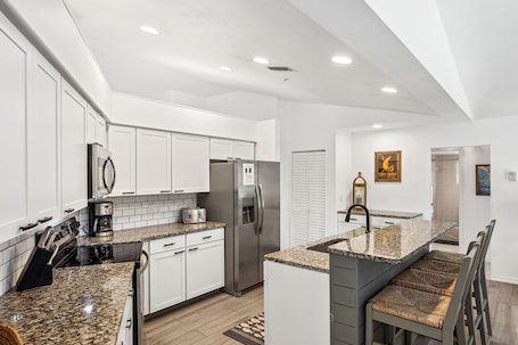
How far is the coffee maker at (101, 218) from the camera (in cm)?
319.1
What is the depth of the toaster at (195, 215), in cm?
402.3
